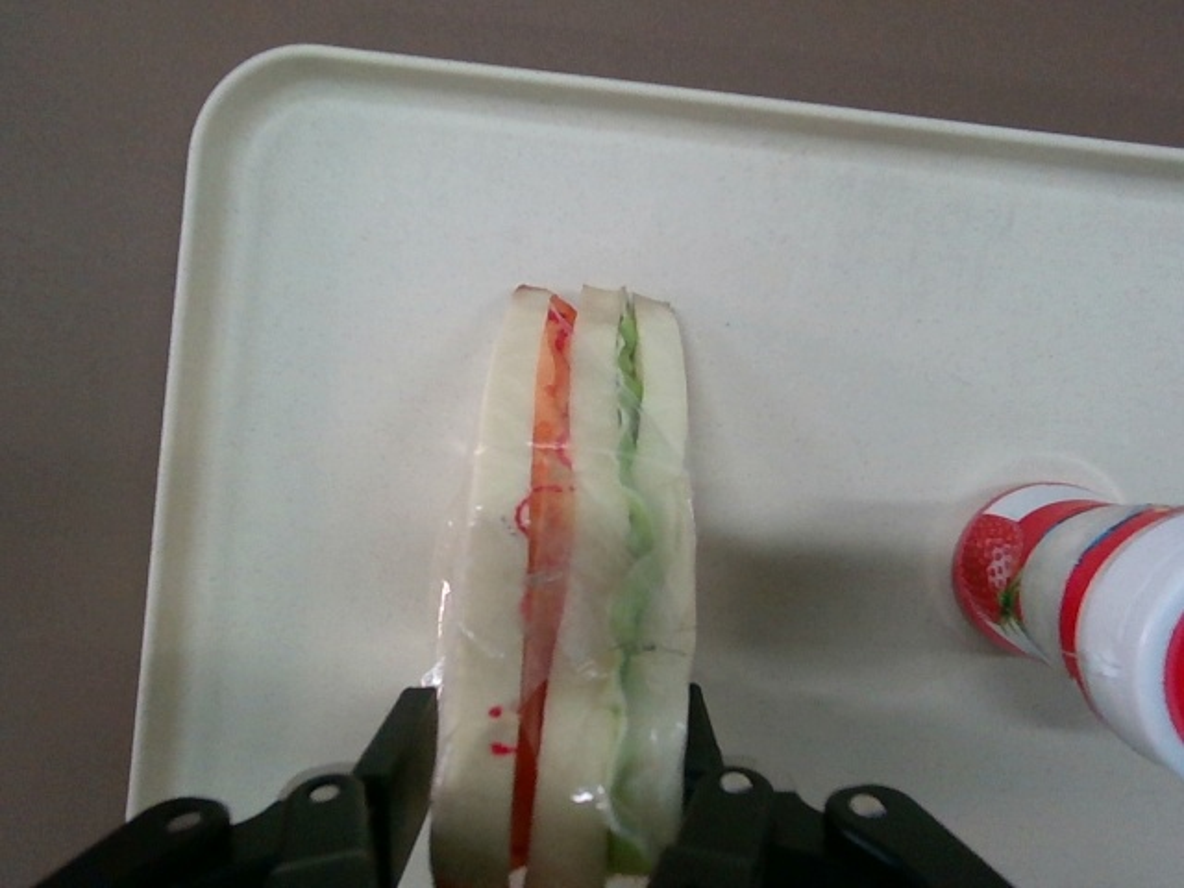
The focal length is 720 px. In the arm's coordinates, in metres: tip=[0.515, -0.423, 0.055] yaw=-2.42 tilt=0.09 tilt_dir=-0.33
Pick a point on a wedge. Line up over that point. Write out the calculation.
Wedge: pixel (574, 592)
Spot straight below the gripper: (544, 684)
Offset right in the image ≈ 0.010 m
Offset up in the image ≈ 0.031 m
Image right, in the arm's axes = (cos(yaw), sin(yaw)) = (cos(-2.42), sin(-2.42)) = (-0.751, -0.661)
Image up, in the arm's axes = (-sin(yaw), cos(yaw)) = (0.661, -0.751)
Move = offset right · image right + offset up · image up = 0.010 · (-0.751, -0.661) + 0.031 · (0.661, -0.751) = (0.013, -0.030) m
New position = tip + move = (0.515, -0.423) + (0.013, -0.030) = (0.528, -0.453) m
Length of the move = √(0.013² + (-0.030)²) = 0.033 m
Already lined up (within 0.02 m)? 0.033 ≥ 0.02, so no
